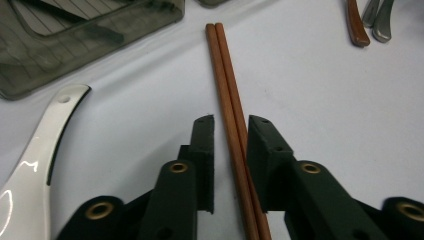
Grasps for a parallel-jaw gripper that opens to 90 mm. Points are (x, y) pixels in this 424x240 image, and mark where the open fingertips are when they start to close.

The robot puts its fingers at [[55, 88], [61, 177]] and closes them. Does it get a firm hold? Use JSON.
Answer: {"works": false, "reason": "finger_hits_object"}

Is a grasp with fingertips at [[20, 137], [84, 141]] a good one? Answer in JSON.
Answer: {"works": true}

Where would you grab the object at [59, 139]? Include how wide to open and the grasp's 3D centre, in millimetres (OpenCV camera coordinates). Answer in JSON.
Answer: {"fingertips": [[11, 136], [92, 140]], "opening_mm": 43, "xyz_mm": [-90, 11, 122]}

